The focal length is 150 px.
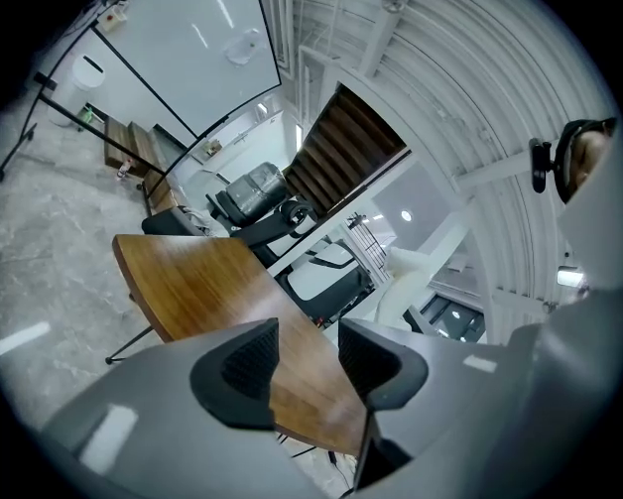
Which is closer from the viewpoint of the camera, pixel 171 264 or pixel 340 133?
pixel 171 264

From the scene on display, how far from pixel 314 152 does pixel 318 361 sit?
284.2 centimetres

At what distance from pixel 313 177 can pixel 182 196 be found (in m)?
2.164

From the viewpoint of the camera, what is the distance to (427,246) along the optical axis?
4.374 ft

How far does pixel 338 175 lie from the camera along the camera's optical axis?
7.861 ft

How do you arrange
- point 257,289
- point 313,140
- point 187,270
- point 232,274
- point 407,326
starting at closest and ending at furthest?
point 407,326, point 187,270, point 232,274, point 257,289, point 313,140

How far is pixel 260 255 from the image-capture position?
1951mm

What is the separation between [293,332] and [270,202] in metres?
2.153

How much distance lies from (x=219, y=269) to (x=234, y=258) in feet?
0.442

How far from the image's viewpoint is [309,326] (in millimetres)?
674

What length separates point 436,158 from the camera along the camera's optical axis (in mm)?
1184

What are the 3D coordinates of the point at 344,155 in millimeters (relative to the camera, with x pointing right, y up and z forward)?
(528, 1495, 2110)

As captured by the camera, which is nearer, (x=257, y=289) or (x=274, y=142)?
(x=257, y=289)

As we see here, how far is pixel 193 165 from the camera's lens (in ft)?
7.337

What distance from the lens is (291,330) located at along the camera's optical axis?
501 millimetres

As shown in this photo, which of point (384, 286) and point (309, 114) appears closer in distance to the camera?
point (384, 286)

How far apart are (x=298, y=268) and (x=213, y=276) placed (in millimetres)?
1472

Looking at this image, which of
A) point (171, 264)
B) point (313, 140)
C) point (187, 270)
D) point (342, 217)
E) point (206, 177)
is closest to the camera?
point (171, 264)

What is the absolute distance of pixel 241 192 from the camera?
79.70 inches

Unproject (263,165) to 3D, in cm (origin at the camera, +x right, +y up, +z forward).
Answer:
(-72.8, 128.0, 203.0)

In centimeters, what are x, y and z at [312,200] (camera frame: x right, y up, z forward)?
(3.1, 101.6, 302.7)

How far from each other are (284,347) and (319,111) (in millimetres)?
3336

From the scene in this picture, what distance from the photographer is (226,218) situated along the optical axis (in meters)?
1.045
